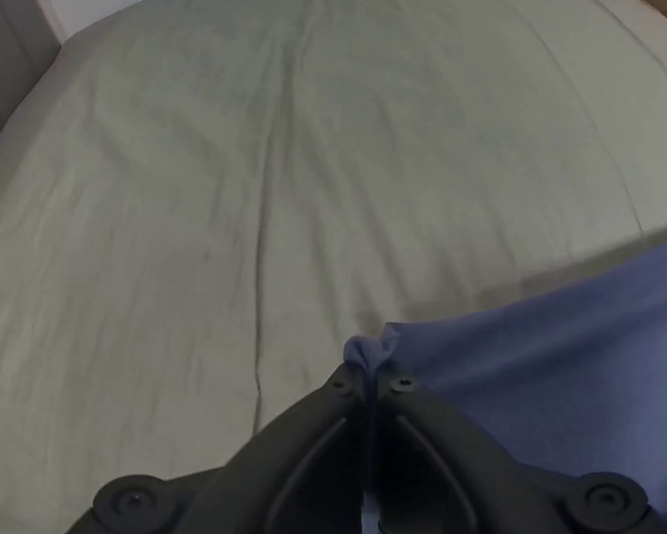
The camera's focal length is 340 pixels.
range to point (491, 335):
0.145 m
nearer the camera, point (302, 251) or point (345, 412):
point (345, 412)
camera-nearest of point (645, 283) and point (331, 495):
point (331, 495)
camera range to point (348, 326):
0.173 m
